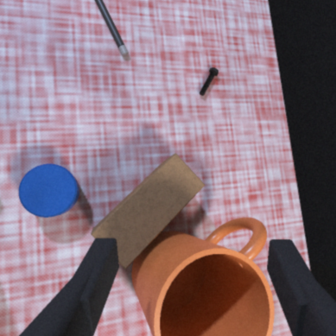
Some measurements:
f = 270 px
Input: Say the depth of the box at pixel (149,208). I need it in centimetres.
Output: Approx. 21.4 cm.
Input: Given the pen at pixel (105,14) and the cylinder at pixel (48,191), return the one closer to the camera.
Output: The cylinder.
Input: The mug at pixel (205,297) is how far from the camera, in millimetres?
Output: Approx. 243 mm.
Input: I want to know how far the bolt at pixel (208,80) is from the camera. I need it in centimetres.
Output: Approx. 28.6 cm.
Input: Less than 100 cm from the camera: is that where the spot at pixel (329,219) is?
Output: Yes.
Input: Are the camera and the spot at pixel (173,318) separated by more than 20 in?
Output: No.
